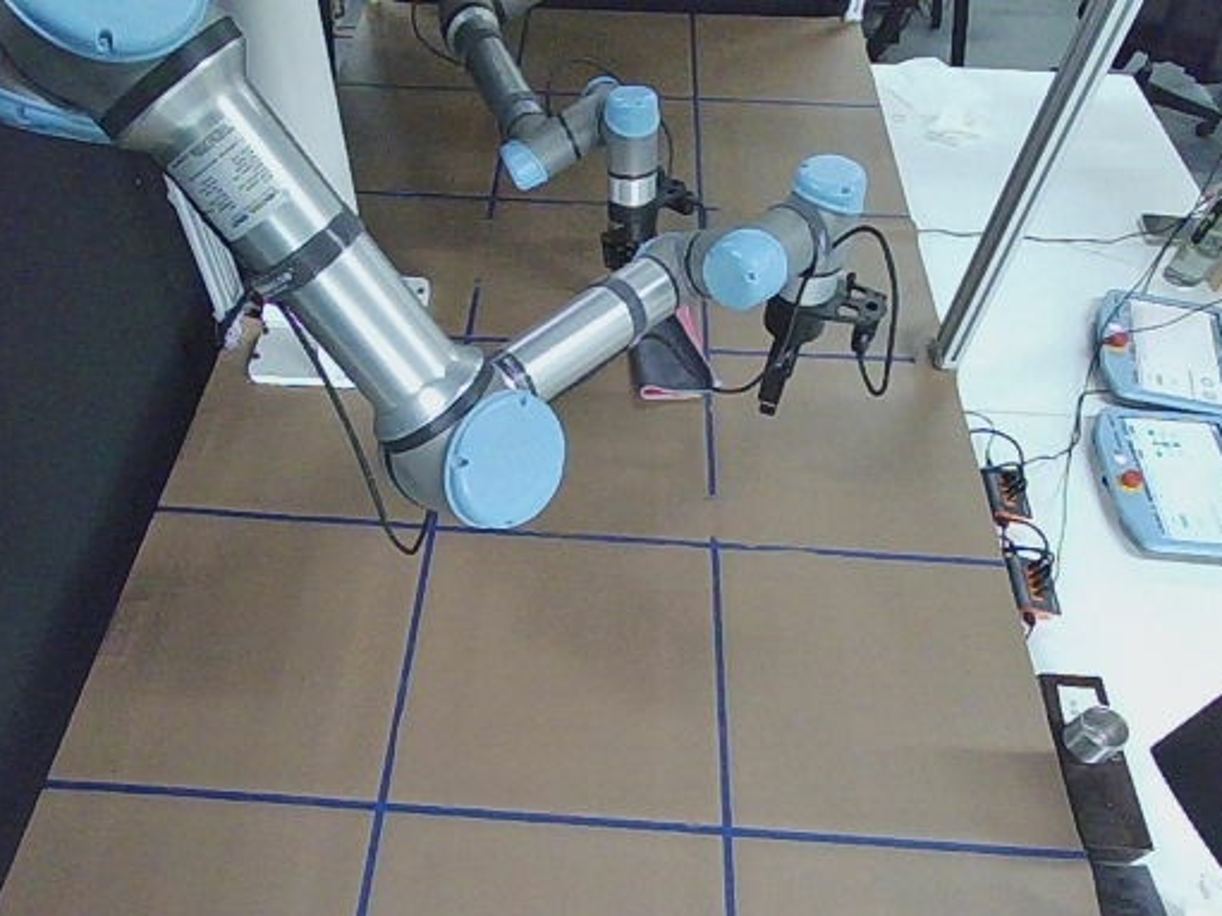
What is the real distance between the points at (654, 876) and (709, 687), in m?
0.249
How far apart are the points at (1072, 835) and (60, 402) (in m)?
1.354
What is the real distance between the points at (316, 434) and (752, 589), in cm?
69.3
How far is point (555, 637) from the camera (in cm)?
115.3
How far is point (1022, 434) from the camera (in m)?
1.499
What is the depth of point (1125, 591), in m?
1.319
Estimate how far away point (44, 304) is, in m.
1.091
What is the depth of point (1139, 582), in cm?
133.1
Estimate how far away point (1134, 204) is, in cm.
188.6
